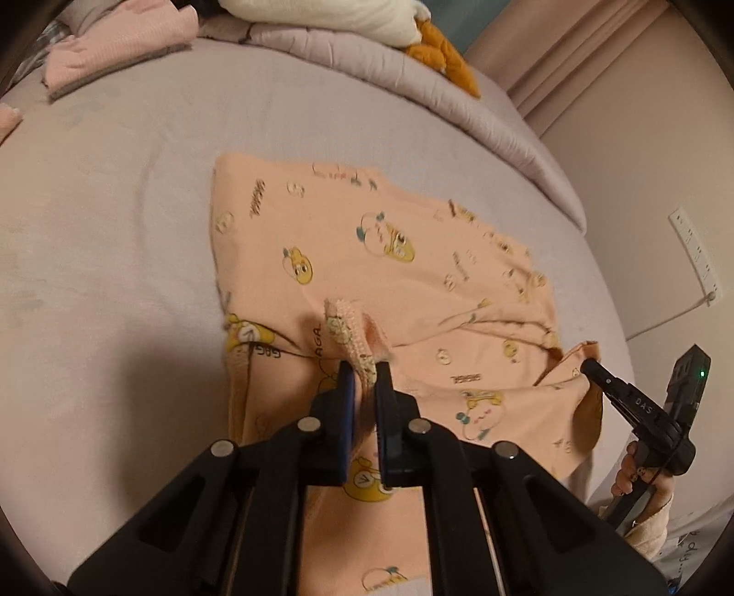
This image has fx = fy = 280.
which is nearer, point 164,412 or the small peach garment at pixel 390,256 Point 164,412
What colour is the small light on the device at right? The small light is green.
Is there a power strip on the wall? Yes, there is a power strip on the wall.
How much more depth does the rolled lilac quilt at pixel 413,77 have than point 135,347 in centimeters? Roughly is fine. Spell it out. Thirty-one centimetres
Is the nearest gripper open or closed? Nearly closed, pinching fabric
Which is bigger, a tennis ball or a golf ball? A tennis ball
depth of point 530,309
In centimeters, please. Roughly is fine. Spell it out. Twenty-six centimetres
